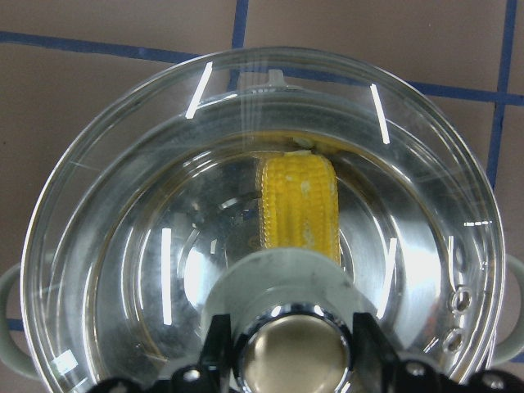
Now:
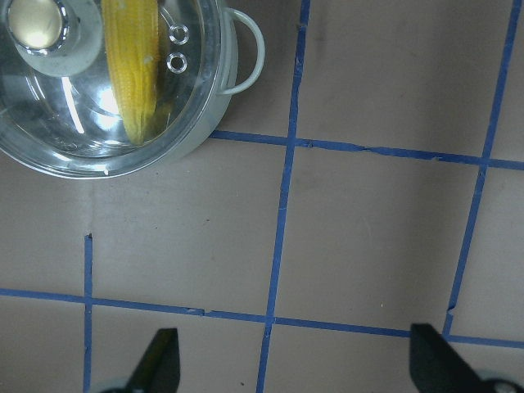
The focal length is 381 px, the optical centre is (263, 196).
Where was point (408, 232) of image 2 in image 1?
out of view
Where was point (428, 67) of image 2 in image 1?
out of view
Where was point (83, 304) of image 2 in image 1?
out of view
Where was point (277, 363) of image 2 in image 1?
out of view
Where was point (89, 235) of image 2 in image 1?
out of view
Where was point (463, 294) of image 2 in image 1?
out of view
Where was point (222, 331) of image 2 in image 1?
out of view
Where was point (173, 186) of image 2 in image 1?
out of view
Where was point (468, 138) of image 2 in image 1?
out of view
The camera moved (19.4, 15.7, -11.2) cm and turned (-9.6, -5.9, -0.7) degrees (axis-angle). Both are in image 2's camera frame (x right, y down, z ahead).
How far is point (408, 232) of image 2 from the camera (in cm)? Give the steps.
In image 1: out of view, so can't triangulate
Estimated depth ≈ 48.2 cm
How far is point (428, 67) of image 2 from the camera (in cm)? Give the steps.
In image 1: out of view, so can't triangulate
Estimated depth ≈ 44.0 cm
